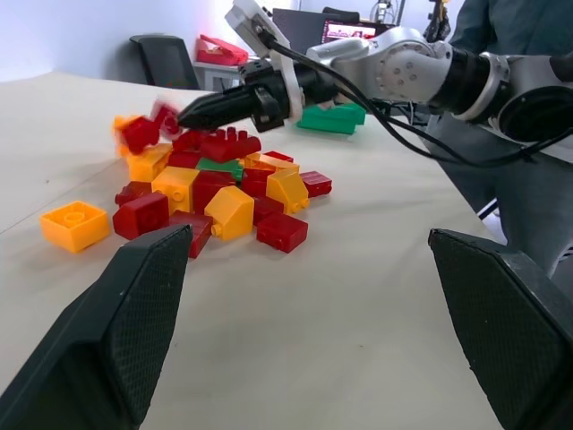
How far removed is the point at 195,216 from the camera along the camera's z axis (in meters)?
0.278

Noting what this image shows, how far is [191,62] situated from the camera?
4.349ft

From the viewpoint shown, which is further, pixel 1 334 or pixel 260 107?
pixel 260 107

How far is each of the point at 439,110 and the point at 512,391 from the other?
34.3 cm

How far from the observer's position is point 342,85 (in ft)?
1.084

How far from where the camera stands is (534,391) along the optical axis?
61 millimetres

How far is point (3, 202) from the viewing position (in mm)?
297

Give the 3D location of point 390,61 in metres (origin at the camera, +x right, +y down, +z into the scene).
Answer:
(0.095, -0.142, 0.320)

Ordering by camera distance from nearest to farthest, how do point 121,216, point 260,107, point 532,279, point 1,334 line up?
point 532,279 < point 1,334 < point 121,216 < point 260,107

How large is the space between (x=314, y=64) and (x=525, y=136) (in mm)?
217

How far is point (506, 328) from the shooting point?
0.069 metres

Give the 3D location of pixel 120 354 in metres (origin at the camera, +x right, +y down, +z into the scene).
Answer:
(-0.029, 0.024, 0.060)

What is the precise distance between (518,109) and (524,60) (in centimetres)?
4.5

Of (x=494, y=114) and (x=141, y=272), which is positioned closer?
(x=141, y=272)

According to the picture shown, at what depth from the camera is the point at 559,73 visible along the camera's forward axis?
30.1 cm

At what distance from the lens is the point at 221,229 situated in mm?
276

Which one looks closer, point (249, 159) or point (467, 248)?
point (467, 248)

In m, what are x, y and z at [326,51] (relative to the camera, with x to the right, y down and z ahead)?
(0.037, -0.155, 0.330)

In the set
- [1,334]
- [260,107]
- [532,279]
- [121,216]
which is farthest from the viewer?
[260,107]

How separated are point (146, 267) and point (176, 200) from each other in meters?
0.227

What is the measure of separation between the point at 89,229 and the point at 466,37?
0.889 meters

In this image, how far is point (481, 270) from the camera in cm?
7.7

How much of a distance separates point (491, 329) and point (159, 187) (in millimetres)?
263
